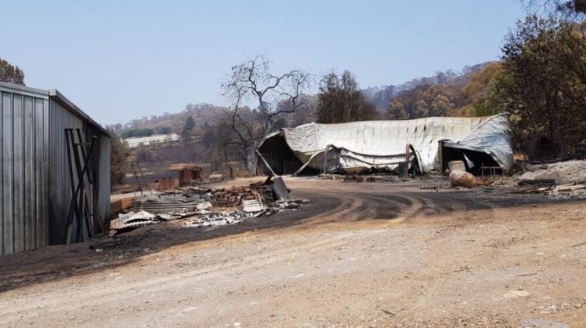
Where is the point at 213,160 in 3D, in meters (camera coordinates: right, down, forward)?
(-9.06, -0.40, 56.19)

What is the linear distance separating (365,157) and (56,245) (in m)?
25.7

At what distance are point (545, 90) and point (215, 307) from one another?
31710mm

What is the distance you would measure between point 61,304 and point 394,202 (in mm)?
11791

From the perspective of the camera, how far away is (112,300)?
6.32 meters

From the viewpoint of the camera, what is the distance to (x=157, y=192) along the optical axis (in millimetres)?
21281

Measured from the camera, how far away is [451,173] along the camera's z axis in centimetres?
2147

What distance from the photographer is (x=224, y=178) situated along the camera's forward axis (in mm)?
37031

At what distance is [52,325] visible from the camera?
544 cm

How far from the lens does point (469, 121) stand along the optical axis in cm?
3516

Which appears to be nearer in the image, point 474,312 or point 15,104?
point 474,312

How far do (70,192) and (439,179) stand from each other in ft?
67.9

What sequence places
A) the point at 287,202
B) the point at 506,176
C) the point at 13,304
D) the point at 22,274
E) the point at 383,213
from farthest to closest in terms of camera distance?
the point at 506,176, the point at 287,202, the point at 383,213, the point at 22,274, the point at 13,304

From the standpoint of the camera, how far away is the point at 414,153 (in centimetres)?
3250

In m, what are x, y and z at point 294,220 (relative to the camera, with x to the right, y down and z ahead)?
(0.05, 1.50, 13.17)

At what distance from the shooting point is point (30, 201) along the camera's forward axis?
409 inches

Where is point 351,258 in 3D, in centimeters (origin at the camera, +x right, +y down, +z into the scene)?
(95, 153, 799)

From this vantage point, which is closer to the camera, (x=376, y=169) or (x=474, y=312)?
(x=474, y=312)

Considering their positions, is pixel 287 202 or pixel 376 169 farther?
pixel 376 169

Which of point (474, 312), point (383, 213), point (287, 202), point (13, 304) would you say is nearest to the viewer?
point (474, 312)

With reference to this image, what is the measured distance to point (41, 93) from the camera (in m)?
10.7

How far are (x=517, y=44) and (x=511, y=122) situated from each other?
8.72m

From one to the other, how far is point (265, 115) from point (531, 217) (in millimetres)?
38978
